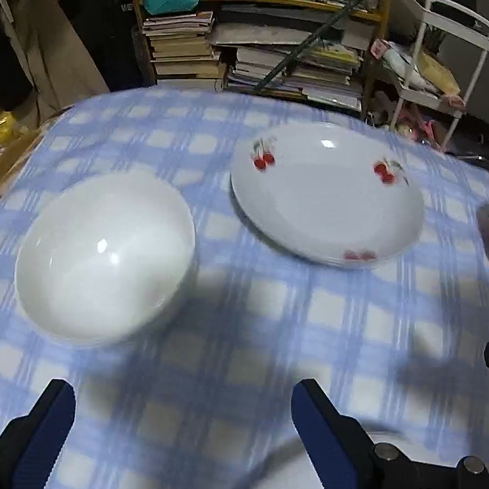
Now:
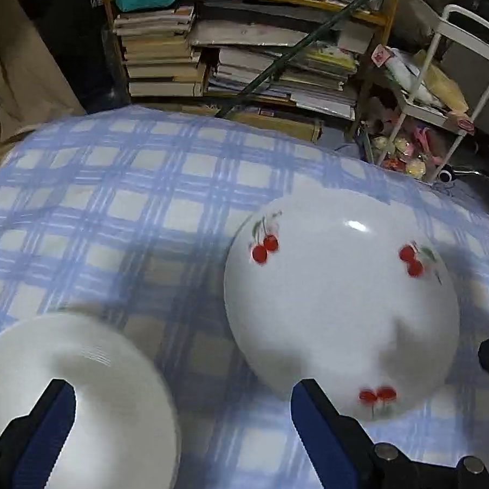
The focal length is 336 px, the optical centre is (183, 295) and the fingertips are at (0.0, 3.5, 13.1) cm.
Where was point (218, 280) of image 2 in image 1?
[229, 181]
